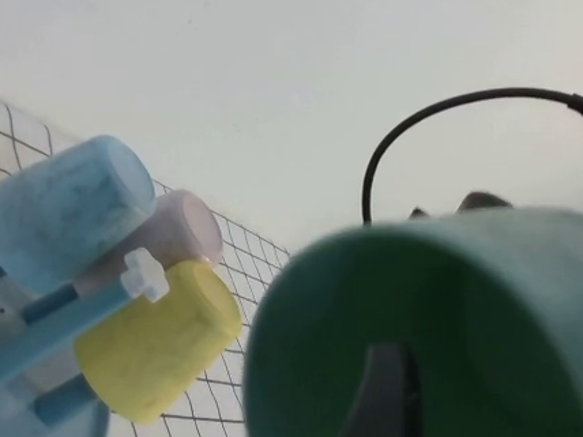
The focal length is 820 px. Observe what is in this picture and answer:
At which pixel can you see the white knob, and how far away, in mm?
[143,274], 463 mm

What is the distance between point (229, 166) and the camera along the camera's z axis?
949 mm

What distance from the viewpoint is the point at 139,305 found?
1.660 feet

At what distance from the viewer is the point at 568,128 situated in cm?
113.4

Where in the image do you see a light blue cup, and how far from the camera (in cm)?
(61, 207), 49.0 cm

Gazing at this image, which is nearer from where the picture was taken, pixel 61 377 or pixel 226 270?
pixel 61 377

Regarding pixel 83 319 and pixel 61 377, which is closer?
pixel 83 319

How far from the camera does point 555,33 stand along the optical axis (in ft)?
3.160

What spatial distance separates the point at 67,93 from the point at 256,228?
0.367 meters

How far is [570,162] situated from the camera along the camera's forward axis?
122.0 cm

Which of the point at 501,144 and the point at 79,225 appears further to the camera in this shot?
the point at 501,144

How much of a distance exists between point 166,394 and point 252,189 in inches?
19.96

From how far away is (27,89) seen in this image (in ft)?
2.416

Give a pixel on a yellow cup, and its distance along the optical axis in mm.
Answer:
[157, 338], 502 mm

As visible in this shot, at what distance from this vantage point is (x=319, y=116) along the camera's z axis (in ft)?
3.053

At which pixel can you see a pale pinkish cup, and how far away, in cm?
(177,228), 54.4 cm

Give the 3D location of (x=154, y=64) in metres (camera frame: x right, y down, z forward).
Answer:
(-0.127, -0.143, 0.768)

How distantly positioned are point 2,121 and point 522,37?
577 mm

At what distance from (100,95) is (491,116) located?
50.6cm

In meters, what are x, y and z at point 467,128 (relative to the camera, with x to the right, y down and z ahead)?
(0.226, -0.116, 1.044)

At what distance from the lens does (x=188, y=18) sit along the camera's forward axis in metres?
0.730
